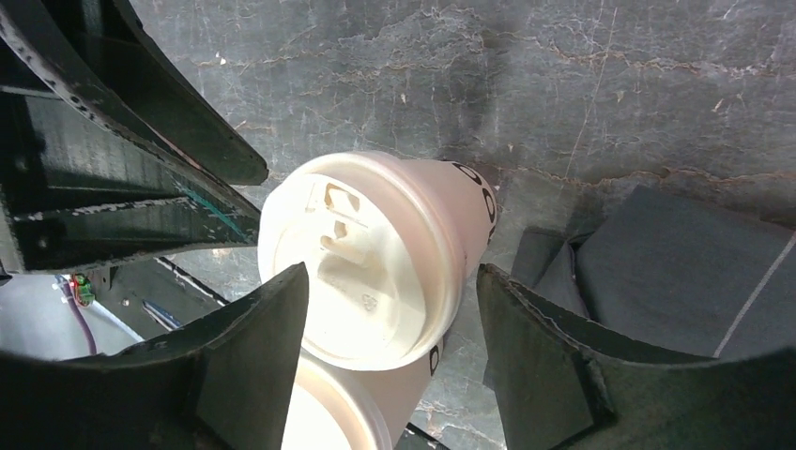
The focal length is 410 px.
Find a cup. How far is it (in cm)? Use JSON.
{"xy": [385, 219], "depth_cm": 12.9}
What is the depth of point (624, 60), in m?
0.193
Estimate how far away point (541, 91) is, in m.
0.213
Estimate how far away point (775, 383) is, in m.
0.037
